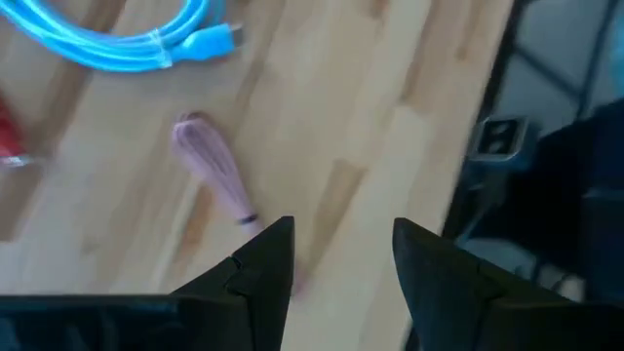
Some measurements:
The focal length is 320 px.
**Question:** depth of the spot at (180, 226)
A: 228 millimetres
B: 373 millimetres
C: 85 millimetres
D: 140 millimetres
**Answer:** A

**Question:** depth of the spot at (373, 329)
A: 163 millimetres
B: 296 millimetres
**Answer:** B

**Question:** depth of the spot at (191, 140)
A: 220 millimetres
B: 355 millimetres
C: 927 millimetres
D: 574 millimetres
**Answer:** A

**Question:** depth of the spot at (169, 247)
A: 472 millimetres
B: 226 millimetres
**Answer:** B

